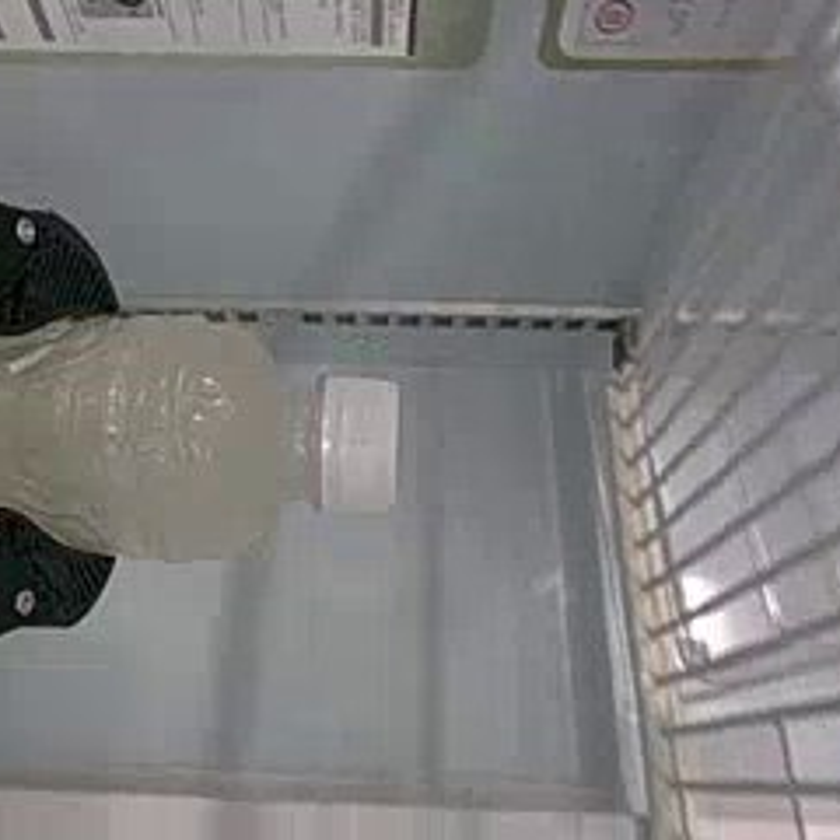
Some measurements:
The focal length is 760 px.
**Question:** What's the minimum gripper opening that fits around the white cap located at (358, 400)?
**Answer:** 0.015 m or so.

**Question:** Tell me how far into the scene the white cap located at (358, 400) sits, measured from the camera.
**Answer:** Close to 0.158 m.

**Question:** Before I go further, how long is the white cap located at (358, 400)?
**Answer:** It's 0.028 m long.

